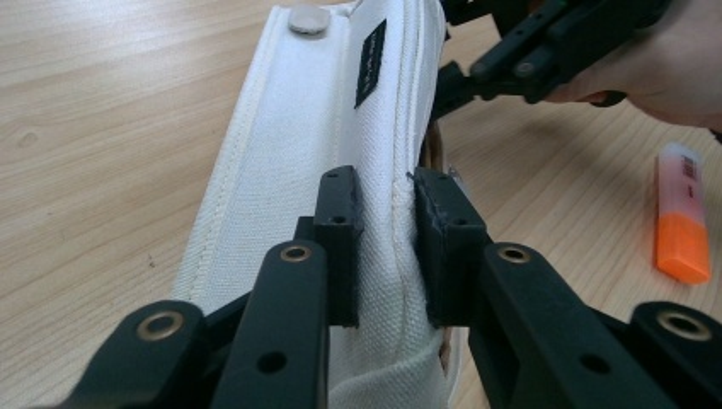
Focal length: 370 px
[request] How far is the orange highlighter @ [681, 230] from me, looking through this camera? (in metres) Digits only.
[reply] 0.220
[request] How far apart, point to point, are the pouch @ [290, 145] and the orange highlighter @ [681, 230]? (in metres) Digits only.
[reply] 0.237
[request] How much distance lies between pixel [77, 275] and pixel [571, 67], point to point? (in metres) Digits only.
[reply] 0.226
